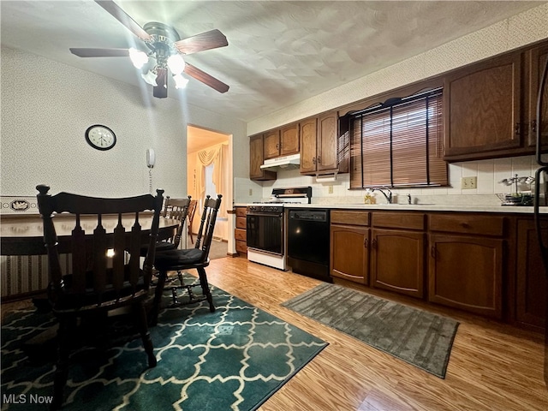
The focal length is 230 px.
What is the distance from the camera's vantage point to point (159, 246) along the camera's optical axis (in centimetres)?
226

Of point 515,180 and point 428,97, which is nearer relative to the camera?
point 515,180

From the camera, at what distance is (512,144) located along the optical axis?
5.89 feet

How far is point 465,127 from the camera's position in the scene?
2.00m

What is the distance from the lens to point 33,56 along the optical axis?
7.64 feet

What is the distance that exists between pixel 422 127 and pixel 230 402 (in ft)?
9.68

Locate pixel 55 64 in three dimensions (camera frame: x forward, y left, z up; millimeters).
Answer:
(2443, 2373, 1528)

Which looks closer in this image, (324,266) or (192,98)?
(324,266)

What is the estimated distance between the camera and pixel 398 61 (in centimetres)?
238

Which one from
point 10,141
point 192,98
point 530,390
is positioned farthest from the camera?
point 192,98

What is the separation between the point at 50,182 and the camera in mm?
2447

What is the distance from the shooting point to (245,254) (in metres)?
3.83

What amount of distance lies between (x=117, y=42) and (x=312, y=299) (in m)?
3.05

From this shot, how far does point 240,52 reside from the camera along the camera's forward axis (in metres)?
2.26

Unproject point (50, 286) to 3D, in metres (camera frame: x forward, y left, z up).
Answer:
(1.19, 1.18, -0.43)

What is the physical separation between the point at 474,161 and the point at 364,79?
147 centimetres

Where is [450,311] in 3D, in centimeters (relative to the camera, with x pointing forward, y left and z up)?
(186, -146, -87)

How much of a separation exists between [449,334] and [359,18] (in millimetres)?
2490

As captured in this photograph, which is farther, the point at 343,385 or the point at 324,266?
the point at 324,266

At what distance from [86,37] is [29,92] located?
0.91m

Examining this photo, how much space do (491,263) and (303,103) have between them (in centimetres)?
283

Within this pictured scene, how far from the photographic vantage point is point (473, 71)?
6.45ft

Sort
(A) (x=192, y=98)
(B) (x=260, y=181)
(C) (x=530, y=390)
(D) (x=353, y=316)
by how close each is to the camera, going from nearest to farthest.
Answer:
(C) (x=530, y=390)
(D) (x=353, y=316)
(A) (x=192, y=98)
(B) (x=260, y=181)
